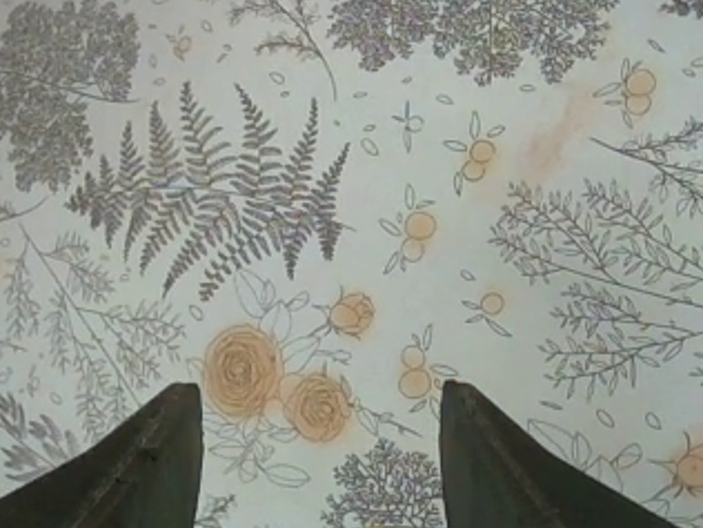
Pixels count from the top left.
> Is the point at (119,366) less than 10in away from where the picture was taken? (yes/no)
No
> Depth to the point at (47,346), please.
I'd estimate 42.3cm.
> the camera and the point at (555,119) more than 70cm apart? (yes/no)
No
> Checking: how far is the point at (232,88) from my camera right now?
About 39.8cm from the camera.
